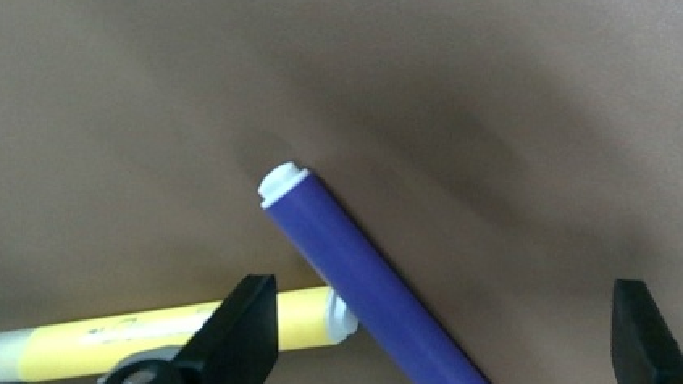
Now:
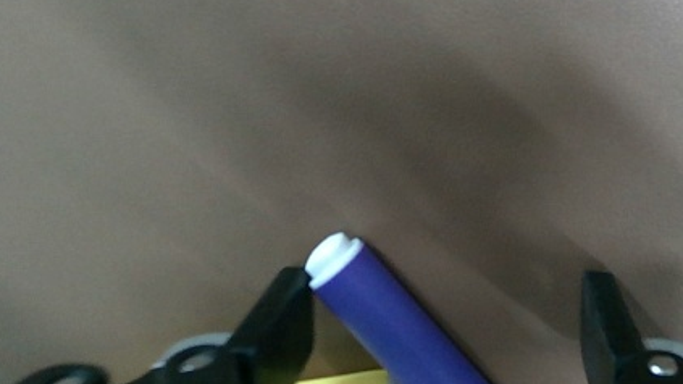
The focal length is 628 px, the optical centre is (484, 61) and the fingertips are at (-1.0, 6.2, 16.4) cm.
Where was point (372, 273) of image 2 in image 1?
[317, 197]
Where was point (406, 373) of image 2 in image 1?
[347, 290]
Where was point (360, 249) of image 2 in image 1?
[307, 176]
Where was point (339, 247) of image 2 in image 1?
[288, 174]
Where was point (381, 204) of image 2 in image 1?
[334, 142]
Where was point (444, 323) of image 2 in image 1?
[384, 249]
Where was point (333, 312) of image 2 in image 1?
[282, 232]
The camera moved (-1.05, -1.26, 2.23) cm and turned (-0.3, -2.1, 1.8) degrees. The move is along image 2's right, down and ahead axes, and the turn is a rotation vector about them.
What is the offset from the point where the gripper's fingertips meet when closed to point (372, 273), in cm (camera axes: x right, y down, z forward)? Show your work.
In image 1: (317, 197)
Lens distortion: small
With the camera's turn undone = (317, 197) rotated by (0.3, 2.1, -1.8) degrees = (346, 197)
Shift in y = 197 - 273 = -76 px
Pixels from centre = 197 - 61 = 136 px
Depth = (focal length * move down - pixels from centre * move ahead) / shift = (628 * (-1.26) - 136 * 2.23) / (-76) = (-791.28 - 303.28) / (-76) = -1094.56 / (-76) = 14.4 cm
Right of the camera = (x - centre x) * depth / focal length = (372 - 484) * 14.4 / 628 = -2.6 cm
Down from the camera = (y - centre y) * depth / focal length = (273 - 61) * 14.4 / 628 = 4.9 cm
From the fingertips = (right, down, depth) - fingertips = (-2.6, 4.9, 14.4) - (-1.0, 6.2, 16.4) = (-1.6, -1.3, -2.0) cm
Is that point where the fingertips would close? maybe
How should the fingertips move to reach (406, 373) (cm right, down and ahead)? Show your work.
In image 1: (347, 290)
Lens distortion: small
With the camera's turn undone = (347, 290) rotated by (0.3, 2.1, -1.8) degrees = (378, 288)
Shift in y = 288 - 373 = -85 px
Pixels from centre = 288 - 61 = 227 px
Depth = (focal length * move down - pixels from centre * move ahead) / shift = (628 * (-1.26) - 227 * 2.23) / (-85) = (-791.28 - 506.21) / (-85) = -1297.49 / (-85) = 15.3 cm
Right of the camera = (x - centre x) * depth / focal length = (406 - 484) * 15.3 / 628 = -1.9 cm
Down from the camera = (y - centre y) * depth / focal length = (373 - 61) * 15.3 / 628 = 7.6 cm
From the fingertips = (right, down, depth) - fingertips = (-1.9, 7.6, 15.3) - (-1.0, 6.2, 16.4) = (-0.9, 1.4, -1.1) cm
Is that point where the fingertips would close? maybe
